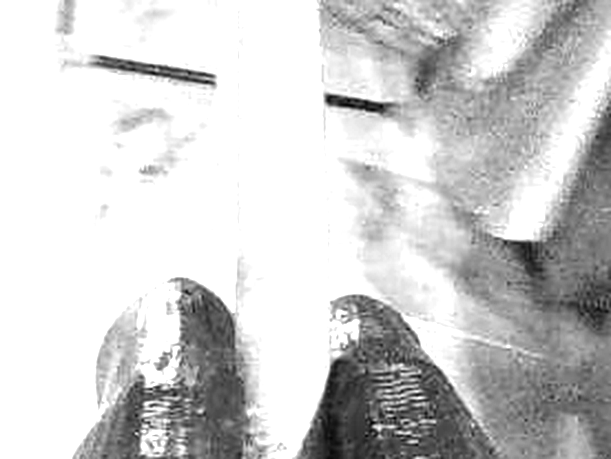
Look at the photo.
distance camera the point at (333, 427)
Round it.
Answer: 3 in
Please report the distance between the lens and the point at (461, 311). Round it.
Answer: 44 in
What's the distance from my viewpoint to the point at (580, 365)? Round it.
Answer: 42 in
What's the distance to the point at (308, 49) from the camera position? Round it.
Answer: 4 in
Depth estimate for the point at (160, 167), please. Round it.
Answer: 47 in
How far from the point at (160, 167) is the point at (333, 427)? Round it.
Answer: 44 in
